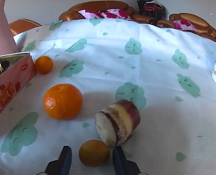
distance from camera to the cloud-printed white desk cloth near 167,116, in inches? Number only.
6.3
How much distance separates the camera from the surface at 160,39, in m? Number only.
0.329
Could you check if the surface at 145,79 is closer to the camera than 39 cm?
yes
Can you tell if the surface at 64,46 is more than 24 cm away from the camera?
yes
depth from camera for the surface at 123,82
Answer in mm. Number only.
219
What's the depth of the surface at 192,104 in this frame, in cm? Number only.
18.0
